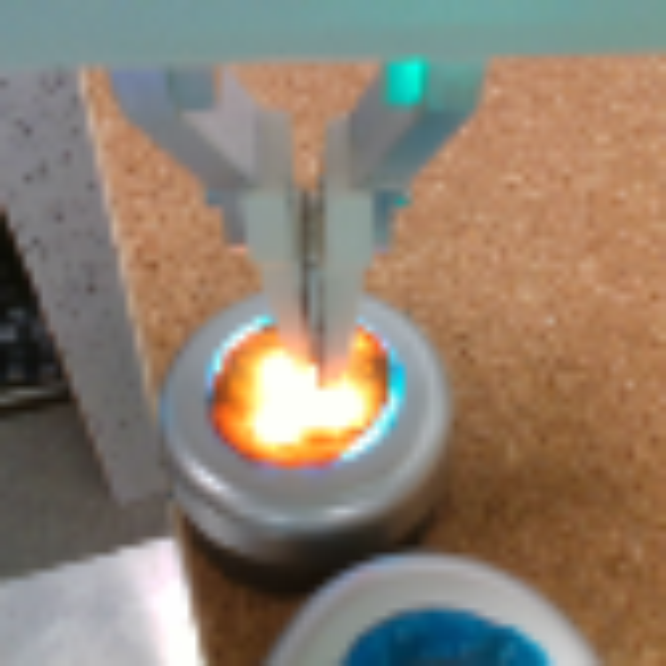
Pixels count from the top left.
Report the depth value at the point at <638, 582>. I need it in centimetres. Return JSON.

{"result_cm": 19.8}

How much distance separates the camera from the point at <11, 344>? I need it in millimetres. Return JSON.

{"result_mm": 1783}

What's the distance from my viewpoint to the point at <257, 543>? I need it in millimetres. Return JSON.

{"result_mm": 175}

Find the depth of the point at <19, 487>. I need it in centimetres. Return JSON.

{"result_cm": 166.0}

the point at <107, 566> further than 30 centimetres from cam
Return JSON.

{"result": true}

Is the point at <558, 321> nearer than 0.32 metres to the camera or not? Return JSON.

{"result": true}

